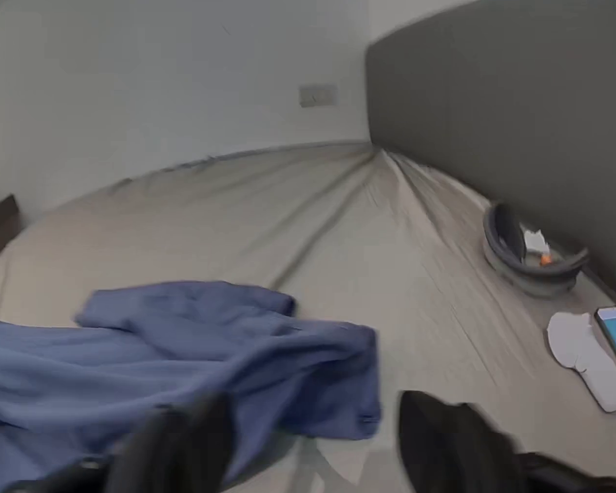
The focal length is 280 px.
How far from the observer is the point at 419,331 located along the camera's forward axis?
0.268m

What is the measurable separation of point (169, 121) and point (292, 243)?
3.799 feet

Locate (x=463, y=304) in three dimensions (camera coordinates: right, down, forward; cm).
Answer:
(18.7, 6.6, 29.3)

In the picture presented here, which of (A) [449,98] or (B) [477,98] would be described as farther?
(A) [449,98]

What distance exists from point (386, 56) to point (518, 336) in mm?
1071

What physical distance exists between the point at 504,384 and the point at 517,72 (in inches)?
20.86

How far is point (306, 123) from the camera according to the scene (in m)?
1.282

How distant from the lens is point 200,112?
1.188m

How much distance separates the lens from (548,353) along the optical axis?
20.9 centimetres

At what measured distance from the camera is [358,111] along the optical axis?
1272mm

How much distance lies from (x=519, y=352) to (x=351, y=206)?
41.9 cm

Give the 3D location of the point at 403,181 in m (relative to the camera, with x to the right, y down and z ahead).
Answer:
(0.247, -0.174, 0.685)

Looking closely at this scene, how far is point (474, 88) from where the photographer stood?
0.489 meters

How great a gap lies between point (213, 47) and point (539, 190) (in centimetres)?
135.7

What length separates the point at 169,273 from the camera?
0.416m

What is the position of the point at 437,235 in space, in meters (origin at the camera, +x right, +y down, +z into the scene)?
(0.218, -0.023, 0.437)

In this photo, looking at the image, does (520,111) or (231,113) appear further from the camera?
(231,113)

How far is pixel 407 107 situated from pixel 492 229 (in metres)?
0.671

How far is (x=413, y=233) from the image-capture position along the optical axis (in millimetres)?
449

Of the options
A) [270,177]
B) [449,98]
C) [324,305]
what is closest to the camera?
[324,305]

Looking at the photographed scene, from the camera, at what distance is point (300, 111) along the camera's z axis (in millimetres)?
1253

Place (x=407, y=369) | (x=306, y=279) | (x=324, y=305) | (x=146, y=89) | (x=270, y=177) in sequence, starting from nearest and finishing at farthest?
(x=407, y=369) < (x=324, y=305) < (x=306, y=279) < (x=270, y=177) < (x=146, y=89)

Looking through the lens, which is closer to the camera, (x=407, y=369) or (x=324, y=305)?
(x=407, y=369)
